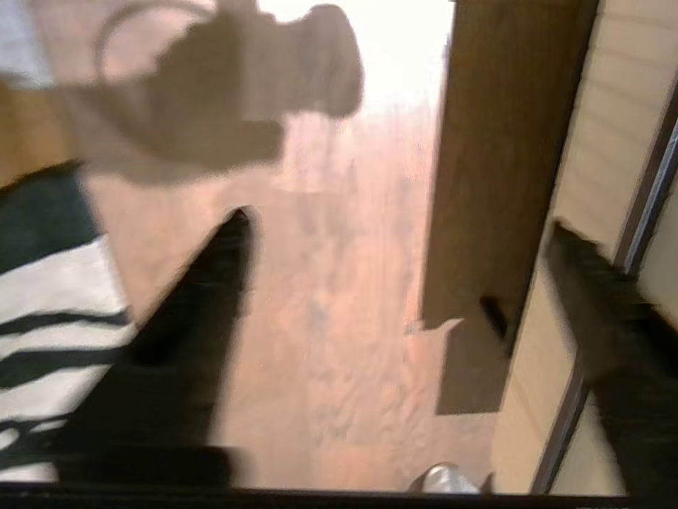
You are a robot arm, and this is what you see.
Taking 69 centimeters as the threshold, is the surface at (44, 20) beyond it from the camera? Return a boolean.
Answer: False
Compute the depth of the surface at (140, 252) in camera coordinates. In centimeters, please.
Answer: 51 centimeters
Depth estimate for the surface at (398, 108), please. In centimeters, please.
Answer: 44 centimeters
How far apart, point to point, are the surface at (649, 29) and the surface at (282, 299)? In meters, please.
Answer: 0.43 meters
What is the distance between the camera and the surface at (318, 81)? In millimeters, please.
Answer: 428 millimeters
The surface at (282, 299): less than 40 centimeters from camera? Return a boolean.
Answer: False
